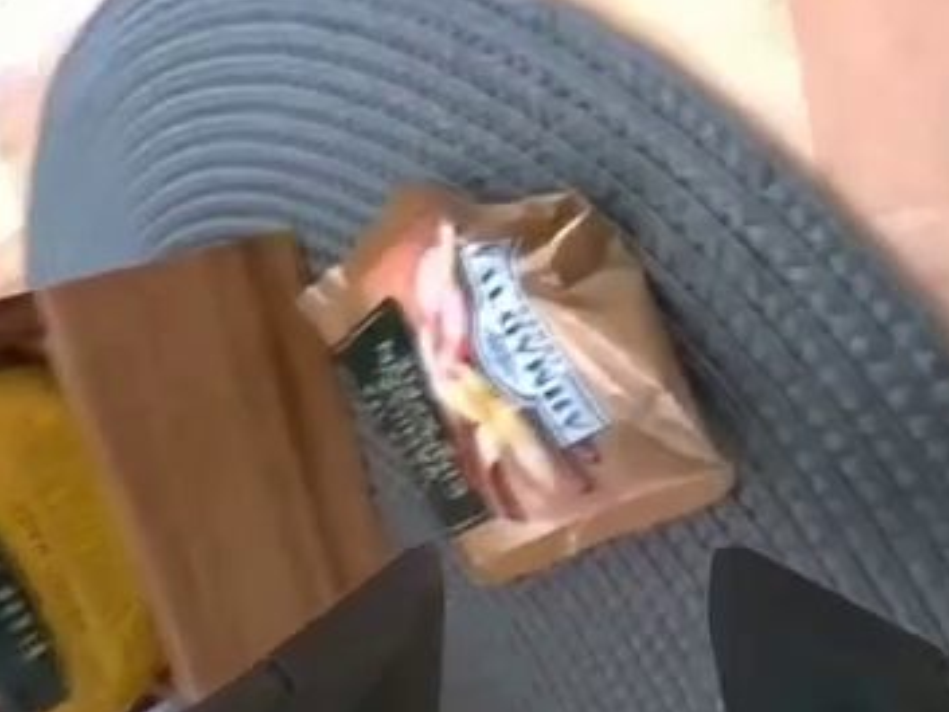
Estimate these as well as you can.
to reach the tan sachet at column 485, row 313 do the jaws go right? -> no
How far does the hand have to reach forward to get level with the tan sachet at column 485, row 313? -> about 27 millimeters
